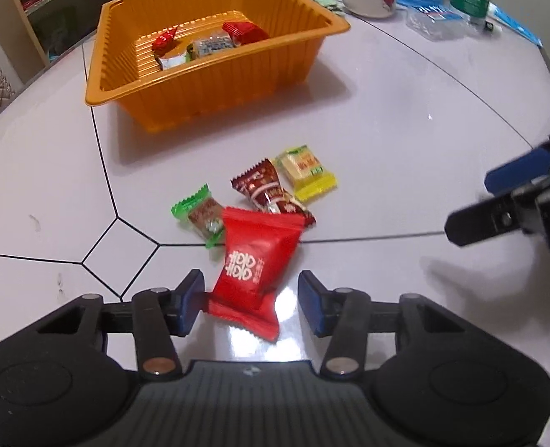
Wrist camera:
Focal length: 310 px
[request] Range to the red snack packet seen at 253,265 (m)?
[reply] Roughly 0.158 m from the viewpoint.
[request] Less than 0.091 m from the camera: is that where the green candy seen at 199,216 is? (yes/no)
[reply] no
